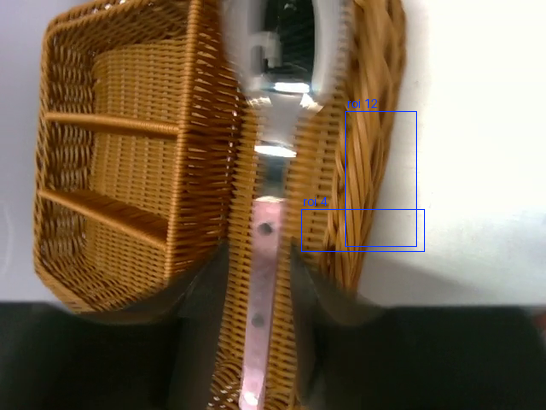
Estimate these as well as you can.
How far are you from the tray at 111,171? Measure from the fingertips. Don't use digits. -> thirty-one centimetres
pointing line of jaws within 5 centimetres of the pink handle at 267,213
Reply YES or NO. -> YES
